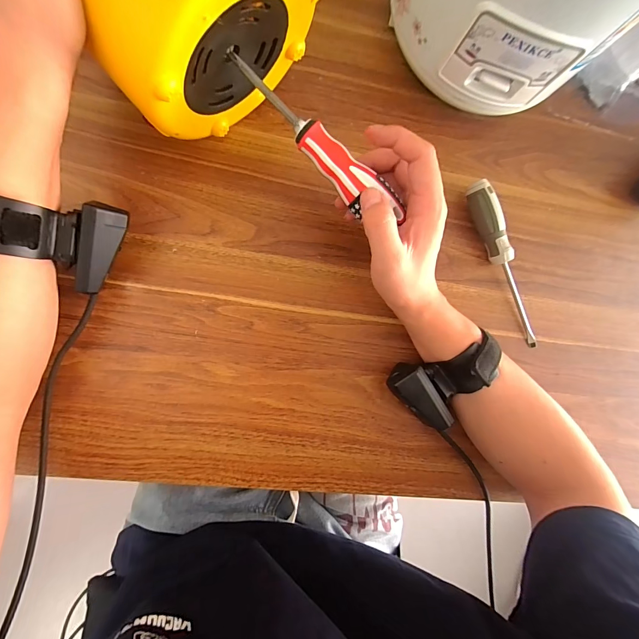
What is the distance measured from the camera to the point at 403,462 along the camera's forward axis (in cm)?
33.6

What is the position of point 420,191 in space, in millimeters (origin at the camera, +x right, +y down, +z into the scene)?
(76, -96, 248)

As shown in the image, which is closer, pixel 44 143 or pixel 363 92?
pixel 44 143

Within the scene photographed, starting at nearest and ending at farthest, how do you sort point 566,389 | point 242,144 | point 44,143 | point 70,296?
point 44,143, point 70,296, point 242,144, point 566,389

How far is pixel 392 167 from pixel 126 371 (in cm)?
29.4

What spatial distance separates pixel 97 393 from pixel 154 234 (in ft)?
0.499

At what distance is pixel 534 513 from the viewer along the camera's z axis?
305mm

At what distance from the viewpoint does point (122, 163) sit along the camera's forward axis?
0.305 meters

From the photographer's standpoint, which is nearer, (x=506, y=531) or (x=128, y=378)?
(x=128, y=378)

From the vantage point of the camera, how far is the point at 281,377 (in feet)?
1.048

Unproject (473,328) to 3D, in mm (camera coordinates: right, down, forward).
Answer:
(139, 8, 298)

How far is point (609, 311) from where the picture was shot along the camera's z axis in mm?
382

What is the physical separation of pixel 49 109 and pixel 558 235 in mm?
474

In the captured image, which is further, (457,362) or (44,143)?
(457,362)

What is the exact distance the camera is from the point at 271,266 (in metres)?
0.323

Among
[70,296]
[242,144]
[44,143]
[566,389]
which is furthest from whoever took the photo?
[566,389]

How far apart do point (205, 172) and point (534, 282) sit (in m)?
0.367

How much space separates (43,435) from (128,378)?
76 millimetres

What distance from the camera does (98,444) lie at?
294mm

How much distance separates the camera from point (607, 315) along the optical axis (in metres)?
0.383

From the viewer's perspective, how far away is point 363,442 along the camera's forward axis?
33.0 cm

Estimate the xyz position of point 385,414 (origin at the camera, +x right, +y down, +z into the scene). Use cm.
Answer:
(6.7, 9.6, 33.5)

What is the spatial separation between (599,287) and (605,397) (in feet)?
0.414
